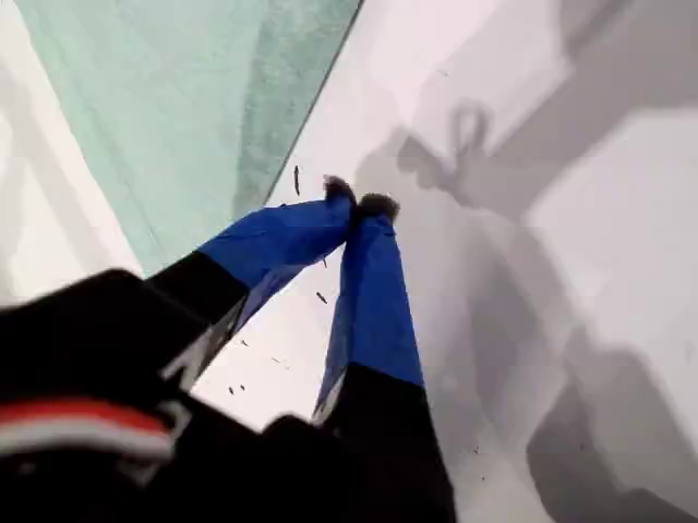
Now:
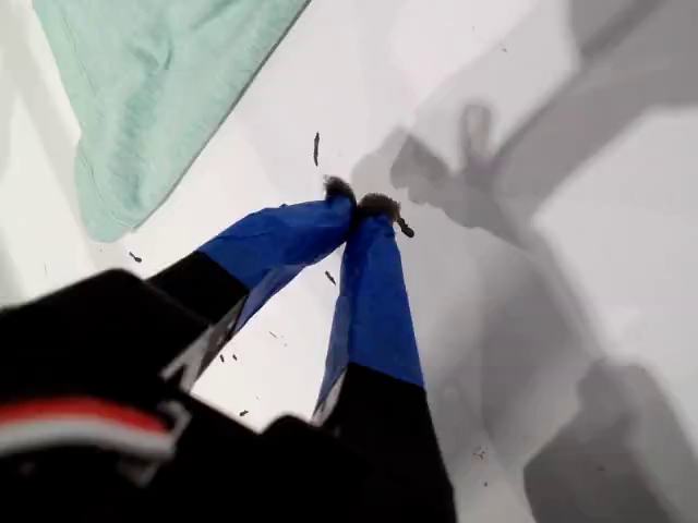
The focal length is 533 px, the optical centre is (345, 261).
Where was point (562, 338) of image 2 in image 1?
[545, 320]
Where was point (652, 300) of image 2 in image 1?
[621, 275]
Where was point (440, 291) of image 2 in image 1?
[433, 288]
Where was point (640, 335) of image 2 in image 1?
[614, 309]
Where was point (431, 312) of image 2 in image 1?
[426, 309]
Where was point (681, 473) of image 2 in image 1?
[667, 440]
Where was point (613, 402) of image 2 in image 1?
[597, 377]
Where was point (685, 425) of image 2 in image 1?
[665, 392]
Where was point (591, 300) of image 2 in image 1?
[567, 281]
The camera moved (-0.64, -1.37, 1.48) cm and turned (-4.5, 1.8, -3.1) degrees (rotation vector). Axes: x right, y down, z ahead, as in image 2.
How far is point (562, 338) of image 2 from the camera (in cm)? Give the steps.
Match in image 1: (545, 320)
Lens distortion: small
Corrected for the turn = (545, 320) rotated by (4.5, -1.8, 3.1) degrees = (523, 288)
Shift in y = 288 - 338 = -50 px
Pixels from centre = 288 - 261 = 27 px
Depth = (focal length * move down - pixels from centre * move ahead) / shift = (533 * (-1.37) - 27 * 1.48) / (-50) = (-730.21 - 39.96) / (-50) = -770.17 / (-50) = 15.4 cm
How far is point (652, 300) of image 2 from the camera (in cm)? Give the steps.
Match in image 1: (621, 275)
Lens distortion: small
Corrected for the turn = (621, 275) rotated by (4.5, -1.8, 3.1) degrees = (600, 247)
Shift in y = 247 - 300 = -53 px
Pixels from centre = 247 - 261 = -14 px
Depth = (focal length * move down - pixels from centre * move ahead) / shift = (533 * (-1.37) - (-14) * 1.48) / (-53) = (-730.21 - (-20.72)) / (-53) = -709.49 / (-53) = 13.4 cm
